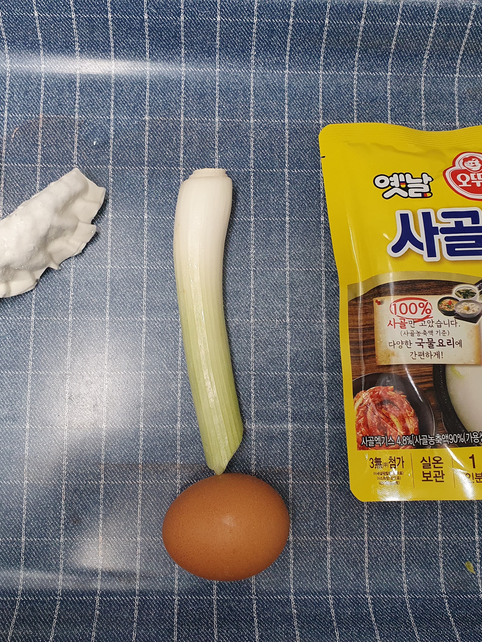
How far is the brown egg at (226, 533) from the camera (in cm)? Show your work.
Opposite edges: (162, 527), (289, 527)
Physical size ~ 5.6 cm
Size in the image = 289 - 162 = 127 px
Focal length ~ 640 px
Depth = focal length * physical size / size in the image = 640 * 5.6 / 127 = 28.2 cm
